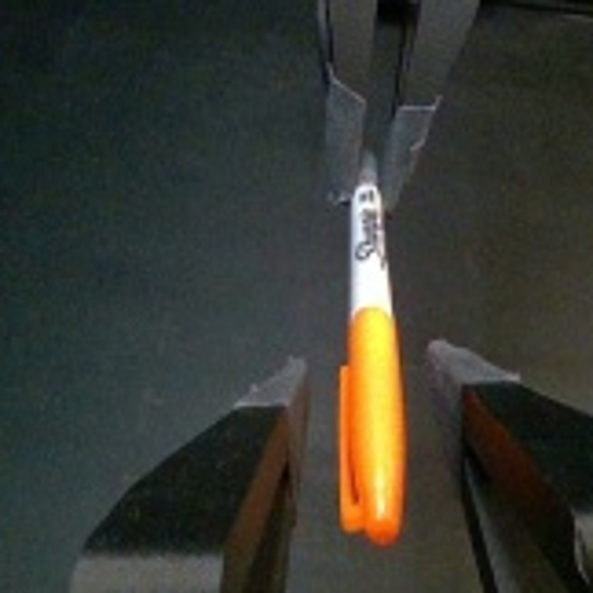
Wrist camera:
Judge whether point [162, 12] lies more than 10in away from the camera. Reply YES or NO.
YES.

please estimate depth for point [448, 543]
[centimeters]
Roughly 31.0cm.

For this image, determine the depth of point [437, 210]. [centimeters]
Roughly 43.2cm.

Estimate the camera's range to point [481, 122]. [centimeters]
Roughly 48.4cm.

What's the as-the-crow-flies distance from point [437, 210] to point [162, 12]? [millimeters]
Roughly 313mm.

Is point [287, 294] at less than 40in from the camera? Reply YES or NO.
YES.

